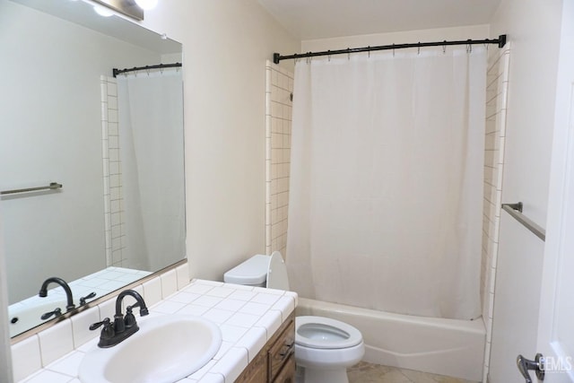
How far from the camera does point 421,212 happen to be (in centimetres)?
244

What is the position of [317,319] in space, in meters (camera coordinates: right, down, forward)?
(0.19, 0.83, 2.29)

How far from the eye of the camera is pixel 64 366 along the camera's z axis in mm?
1044

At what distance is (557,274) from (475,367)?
6.33 feet

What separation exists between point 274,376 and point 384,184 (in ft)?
4.96

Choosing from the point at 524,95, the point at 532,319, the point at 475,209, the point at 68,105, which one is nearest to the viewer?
the point at 68,105

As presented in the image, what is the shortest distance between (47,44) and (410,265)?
2353 mm

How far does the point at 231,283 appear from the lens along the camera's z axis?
1.84 meters

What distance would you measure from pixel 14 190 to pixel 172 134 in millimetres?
712

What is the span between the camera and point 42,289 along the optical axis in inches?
43.7

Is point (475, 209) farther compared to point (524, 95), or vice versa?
point (475, 209)

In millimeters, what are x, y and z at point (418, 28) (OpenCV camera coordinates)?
(1034, -1285, 2809)

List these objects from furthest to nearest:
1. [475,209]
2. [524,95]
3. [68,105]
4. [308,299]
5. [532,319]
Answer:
[308,299] > [475,209] > [524,95] > [532,319] > [68,105]

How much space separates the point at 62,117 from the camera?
3.82 feet

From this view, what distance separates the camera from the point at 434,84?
7.63 feet

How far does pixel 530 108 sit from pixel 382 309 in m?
1.63

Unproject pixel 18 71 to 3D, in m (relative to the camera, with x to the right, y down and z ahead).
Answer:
(-0.77, -0.35, 1.03)

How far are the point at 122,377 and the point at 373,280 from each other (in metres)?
1.88

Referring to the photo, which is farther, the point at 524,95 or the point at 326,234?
the point at 326,234

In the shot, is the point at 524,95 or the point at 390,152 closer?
the point at 524,95

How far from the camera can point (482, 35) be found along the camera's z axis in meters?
2.71

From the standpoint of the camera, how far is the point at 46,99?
111cm

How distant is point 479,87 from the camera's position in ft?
7.36
